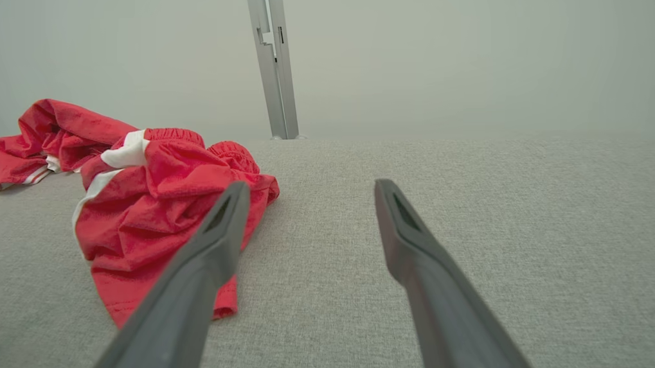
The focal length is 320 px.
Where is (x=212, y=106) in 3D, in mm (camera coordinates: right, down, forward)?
(-297, -199, 788)

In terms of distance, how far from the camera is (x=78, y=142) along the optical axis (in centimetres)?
43.5

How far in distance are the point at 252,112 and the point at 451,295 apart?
0.78m

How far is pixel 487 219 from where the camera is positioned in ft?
0.96

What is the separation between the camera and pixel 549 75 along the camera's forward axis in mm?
675

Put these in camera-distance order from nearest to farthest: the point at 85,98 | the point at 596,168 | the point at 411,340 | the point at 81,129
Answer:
the point at 411,340 → the point at 596,168 → the point at 81,129 → the point at 85,98

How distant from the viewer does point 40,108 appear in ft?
1.36

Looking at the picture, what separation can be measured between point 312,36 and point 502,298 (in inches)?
24.44

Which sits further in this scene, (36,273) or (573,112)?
(573,112)

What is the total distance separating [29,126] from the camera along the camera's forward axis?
1.394ft

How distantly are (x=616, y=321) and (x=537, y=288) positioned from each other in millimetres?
45

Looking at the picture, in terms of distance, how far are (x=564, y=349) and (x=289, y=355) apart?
16.5 cm

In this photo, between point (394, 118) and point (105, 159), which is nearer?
point (105, 159)

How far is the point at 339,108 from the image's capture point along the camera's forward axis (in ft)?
2.49

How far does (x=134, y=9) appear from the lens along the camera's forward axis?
673 millimetres

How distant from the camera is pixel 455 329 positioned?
64 mm

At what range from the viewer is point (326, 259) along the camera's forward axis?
10.35 inches

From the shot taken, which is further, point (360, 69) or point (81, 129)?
point (360, 69)

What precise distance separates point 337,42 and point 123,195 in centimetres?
58.0

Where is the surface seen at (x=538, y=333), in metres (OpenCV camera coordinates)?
(0.130, 0.092, 0.208)

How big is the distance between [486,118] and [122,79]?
0.91 metres

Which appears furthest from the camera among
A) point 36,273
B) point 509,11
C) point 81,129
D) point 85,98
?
point 85,98

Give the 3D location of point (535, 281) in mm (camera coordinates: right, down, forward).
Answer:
(146, 69, 238)
